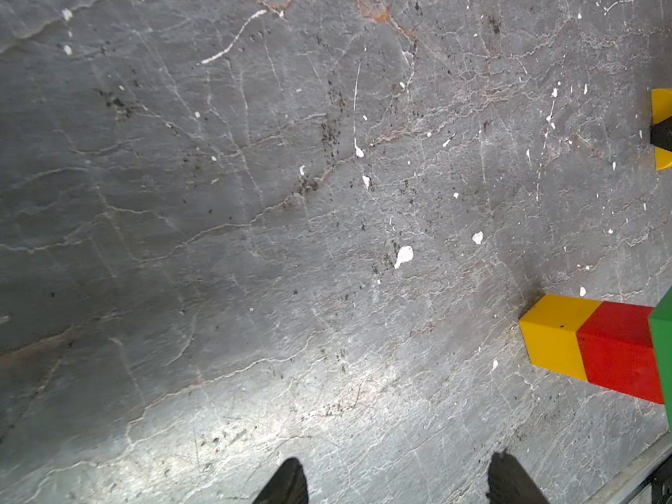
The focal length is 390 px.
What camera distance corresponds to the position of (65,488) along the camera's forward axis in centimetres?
13.4

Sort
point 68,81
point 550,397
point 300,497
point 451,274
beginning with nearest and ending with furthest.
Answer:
point 300,497 → point 68,81 → point 451,274 → point 550,397

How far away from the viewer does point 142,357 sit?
142 mm

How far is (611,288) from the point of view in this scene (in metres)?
0.270

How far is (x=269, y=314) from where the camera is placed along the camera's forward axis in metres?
0.160

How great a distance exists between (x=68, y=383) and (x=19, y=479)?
0.028 metres

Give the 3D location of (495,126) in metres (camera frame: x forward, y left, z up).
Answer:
(0.212, -0.092, 0.067)

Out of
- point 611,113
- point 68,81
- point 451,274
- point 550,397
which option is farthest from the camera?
point 611,113

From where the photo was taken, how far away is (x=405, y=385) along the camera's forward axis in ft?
0.617

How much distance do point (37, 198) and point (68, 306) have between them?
31mm

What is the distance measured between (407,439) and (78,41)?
0.195 metres

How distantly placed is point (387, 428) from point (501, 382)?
0.270ft

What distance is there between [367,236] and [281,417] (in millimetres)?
81

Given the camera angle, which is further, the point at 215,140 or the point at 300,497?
the point at 215,140

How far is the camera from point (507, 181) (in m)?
0.217

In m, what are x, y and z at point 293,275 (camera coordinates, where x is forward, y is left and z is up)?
(0.163, 0.016, -0.009)

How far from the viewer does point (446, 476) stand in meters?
0.200

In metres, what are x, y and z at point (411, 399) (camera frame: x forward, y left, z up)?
(0.189, -0.039, -0.070)

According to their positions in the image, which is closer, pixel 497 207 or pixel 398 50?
pixel 398 50

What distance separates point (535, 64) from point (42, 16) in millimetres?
234

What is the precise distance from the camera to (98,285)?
0.137 meters

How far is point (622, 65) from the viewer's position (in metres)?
0.271

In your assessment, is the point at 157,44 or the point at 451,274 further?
the point at 451,274
